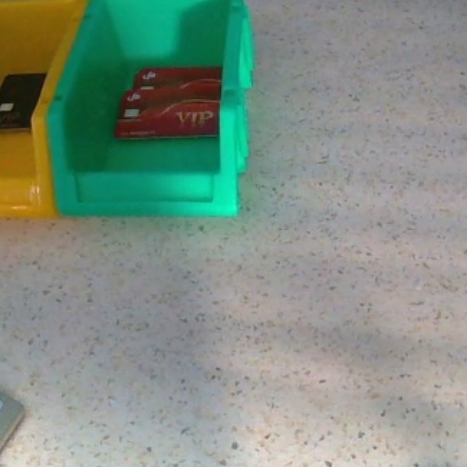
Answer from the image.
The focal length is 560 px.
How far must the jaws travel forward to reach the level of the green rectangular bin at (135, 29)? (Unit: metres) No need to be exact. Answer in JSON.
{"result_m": 0.39}
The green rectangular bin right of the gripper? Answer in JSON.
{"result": false}
